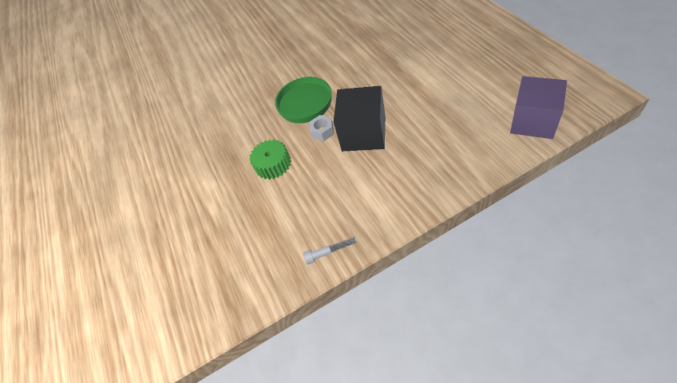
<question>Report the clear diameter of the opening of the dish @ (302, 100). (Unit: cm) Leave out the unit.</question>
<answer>7</answer>
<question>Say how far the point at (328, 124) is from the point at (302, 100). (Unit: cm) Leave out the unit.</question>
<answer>7</answer>
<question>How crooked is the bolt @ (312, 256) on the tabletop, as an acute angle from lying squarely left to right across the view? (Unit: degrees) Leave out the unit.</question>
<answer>18</answer>
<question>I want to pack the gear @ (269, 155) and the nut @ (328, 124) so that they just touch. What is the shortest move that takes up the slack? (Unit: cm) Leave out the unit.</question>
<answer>3</answer>
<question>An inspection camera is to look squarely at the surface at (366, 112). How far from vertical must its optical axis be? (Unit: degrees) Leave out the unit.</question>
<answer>0</answer>
